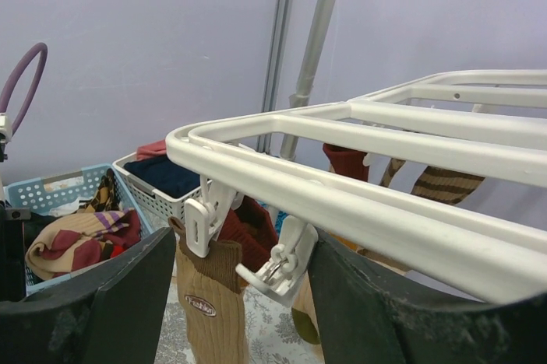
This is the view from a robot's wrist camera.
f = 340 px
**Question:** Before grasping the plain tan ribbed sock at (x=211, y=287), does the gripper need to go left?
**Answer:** Yes

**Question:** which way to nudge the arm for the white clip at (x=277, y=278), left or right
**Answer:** Confirmed: right.

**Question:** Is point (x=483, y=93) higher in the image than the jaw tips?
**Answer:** Yes.

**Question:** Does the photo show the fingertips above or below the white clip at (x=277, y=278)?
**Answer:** In the photo, the fingertips are above the white clip at (x=277, y=278).

